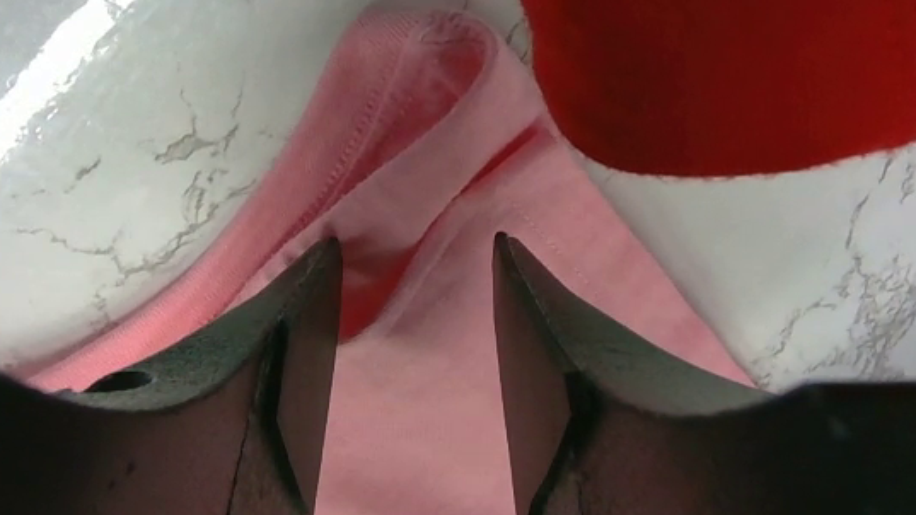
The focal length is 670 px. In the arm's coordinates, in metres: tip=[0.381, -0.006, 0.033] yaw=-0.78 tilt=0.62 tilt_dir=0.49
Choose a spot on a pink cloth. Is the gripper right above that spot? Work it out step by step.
Pink cloth: at (423, 149)
Spot straight below the gripper: (396, 222)
Error right in the picture ≈ 0.007 m
Error up in the picture ≈ 0.018 m
Picture right, in the arm's axes = (cos(yaw), sin(yaw)) = (cos(-0.78), sin(-0.78)) = (0.711, -0.703)
Picture up, in the arm's axes = (-sin(yaw), cos(yaw)) = (0.703, 0.711)
Move = error right × picture right + error up × picture up = 0.007 × (0.711, -0.703) + 0.018 × (0.703, 0.711) = (0.018, 0.008) m
Goal = tip + move = (0.381, -0.006) + (0.018, 0.008) = (0.399, 0.002) m
Distance to move = √(0.018² + 0.008²) = 0.01970 m
Lined up (within 0.02 m)? 0.01970 < 0.02, so yes
